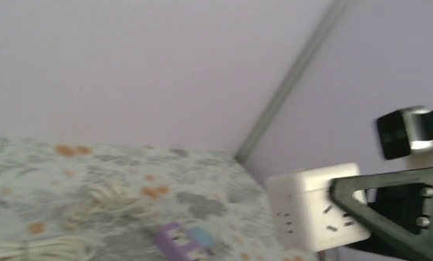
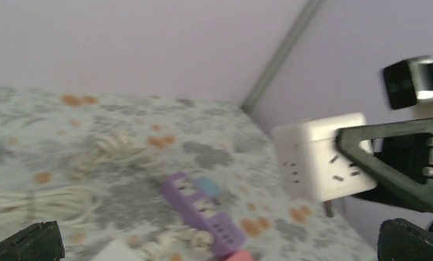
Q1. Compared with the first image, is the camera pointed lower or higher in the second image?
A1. lower

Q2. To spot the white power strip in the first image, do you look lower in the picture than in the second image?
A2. yes

